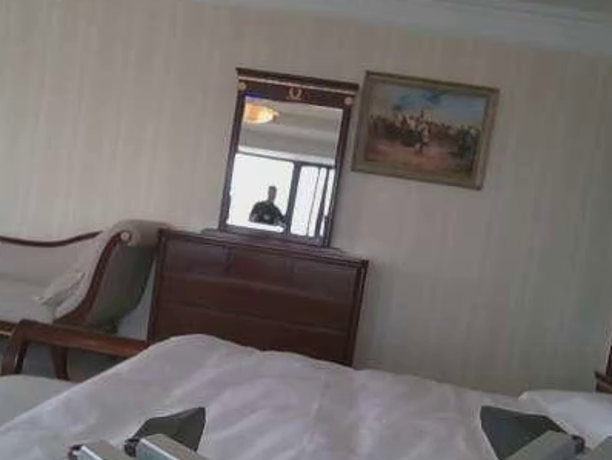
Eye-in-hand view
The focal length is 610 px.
In the actual world, the spot at [449, 280] is how far from the spot at [309, 230]?
1: 1.62 m 2: 0.89 m 3: 2.93 m 4: 0.49 m
Answer: 2
dist the spot at [606, 17] to the spot at [0, 63]?
1: 3.60 m 2: 5.40 m
Answer: 1
Measure the spot at [111, 233] to the spot at [246, 6], straight line.
1: 1.61 m 2: 0.78 m
Answer: 1
Distance of the spot at [0, 63] from the lens?
1: 7.92 m 2: 5.49 m 3: 11.44 m 4: 3.80 m
Answer: 4
Which one is more in the foreground, the spot at [111, 233] or the spot at [309, 230]?
1: the spot at [309, 230] 2: the spot at [111, 233]
Answer: 2
Depth reading at the spot at [606, 17]?
1: 7.54 m 2: 3.55 m
Answer: 2
